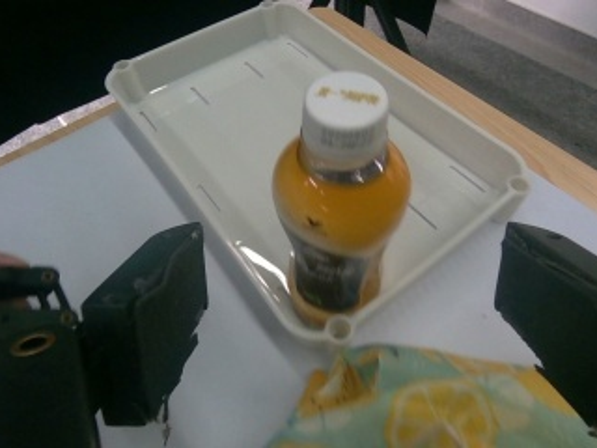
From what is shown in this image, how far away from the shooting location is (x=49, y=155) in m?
0.370

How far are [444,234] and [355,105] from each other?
7.16 inches

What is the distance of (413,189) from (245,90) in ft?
0.640

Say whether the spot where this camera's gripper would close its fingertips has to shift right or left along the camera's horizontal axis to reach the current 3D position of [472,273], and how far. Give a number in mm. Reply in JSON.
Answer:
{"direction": "right", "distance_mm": 109}

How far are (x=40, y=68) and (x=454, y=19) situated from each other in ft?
4.627

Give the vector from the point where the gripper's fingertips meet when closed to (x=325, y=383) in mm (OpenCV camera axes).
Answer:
(2, 86, 122)

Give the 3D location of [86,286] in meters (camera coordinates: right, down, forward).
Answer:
(-0.152, 0.045, 0.297)

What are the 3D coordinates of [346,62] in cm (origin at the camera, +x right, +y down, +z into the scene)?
(4.7, -15.7, 39.2)

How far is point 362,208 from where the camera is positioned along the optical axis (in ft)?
0.533

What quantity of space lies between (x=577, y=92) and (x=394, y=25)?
63.7 centimetres

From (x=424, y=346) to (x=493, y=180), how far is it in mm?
145

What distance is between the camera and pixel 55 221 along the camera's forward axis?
33.0 centimetres

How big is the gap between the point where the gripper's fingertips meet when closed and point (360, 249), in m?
0.065

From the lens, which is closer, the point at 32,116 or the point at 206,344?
the point at 206,344

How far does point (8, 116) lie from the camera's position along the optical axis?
112.0cm

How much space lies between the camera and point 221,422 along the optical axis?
0.791 feet

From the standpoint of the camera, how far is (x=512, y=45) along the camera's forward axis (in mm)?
1426

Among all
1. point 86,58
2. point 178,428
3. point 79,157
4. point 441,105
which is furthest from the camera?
point 86,58

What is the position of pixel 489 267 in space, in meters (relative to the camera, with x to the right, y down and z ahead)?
(0.136, 0.031, 0.282)

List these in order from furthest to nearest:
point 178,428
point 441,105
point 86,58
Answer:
point 86,58 > point 441,105 > point 178,428

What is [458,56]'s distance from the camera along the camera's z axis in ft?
4.640

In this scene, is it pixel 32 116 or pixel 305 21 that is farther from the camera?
pixel 32 116

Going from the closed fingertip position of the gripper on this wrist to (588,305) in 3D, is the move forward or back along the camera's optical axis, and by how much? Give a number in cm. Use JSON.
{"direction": "back", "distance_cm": 4.4}

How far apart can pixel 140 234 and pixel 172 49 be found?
0.624 ft

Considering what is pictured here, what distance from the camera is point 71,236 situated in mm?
321

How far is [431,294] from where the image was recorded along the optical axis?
274mm

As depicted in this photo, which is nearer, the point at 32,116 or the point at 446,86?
the point at 446,86
